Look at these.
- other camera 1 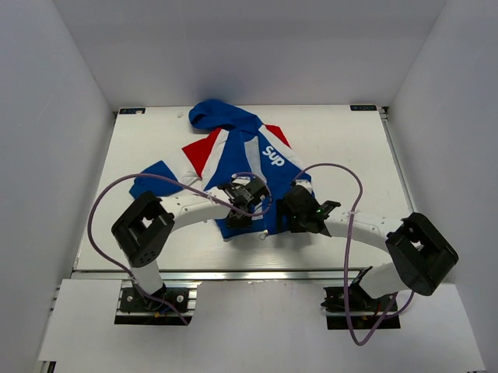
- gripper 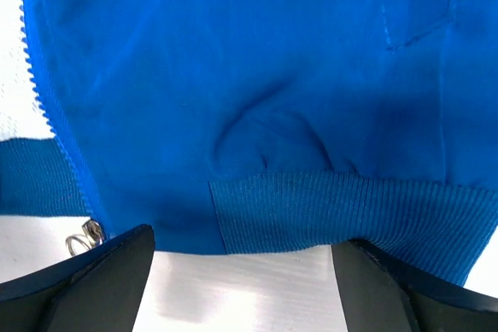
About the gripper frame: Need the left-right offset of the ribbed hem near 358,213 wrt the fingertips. Right 4.4 cm
